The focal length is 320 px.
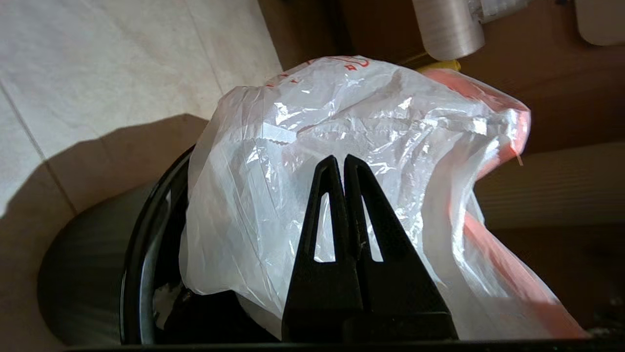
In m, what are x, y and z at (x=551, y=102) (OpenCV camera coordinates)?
(0.616, -0.197, 0.804)

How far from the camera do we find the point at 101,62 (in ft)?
1.401

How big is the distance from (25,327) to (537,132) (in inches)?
42.43

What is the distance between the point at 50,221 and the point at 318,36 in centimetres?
77.0

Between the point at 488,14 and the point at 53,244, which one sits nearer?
the point at 53,244

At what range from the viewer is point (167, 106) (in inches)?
19.56

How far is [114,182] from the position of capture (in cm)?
41.8

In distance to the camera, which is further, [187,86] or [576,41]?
[576,41]

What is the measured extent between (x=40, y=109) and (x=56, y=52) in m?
0.078

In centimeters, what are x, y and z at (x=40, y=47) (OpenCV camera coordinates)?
(-32.1, -15.6, 37.4)

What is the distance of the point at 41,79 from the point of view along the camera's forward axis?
14.58 inches

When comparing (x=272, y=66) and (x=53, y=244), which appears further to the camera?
(x=272, y=66)

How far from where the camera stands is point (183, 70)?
53.1cm

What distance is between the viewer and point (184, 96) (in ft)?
1.723

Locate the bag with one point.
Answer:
[352,126]

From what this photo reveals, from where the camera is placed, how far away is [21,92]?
1.160 feet

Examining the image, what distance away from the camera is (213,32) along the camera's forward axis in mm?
593

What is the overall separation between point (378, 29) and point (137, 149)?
30.52 inches
